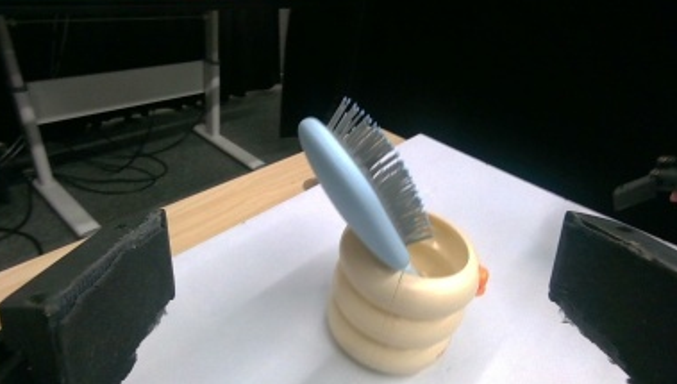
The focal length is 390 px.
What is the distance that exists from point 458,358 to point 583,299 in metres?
0.269

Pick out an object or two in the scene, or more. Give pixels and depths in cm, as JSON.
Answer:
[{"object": "holder", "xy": [404, 300], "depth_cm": 24.8}]

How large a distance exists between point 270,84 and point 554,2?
5.783ft

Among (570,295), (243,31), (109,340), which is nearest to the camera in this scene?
(109,340)

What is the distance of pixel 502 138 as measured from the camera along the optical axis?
1.341 metres

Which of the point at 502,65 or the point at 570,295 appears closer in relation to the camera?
the point at 570,295

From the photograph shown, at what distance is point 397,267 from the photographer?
23.5cm

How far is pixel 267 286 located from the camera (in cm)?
34.9

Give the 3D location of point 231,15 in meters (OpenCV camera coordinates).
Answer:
(-0.571, -0.938, 2.048)

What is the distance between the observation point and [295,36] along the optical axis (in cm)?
153.7

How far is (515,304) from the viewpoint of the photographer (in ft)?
1.267

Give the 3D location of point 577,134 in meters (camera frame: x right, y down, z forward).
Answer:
(0.719, -0.171, 1.184)

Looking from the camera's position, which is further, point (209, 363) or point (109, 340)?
point (209, 363)

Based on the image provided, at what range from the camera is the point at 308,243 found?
407mm

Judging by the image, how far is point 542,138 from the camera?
4.116 feet

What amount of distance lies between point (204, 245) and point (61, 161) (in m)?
1.556

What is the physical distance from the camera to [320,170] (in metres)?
0.192

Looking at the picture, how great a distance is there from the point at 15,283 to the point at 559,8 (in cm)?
136.0
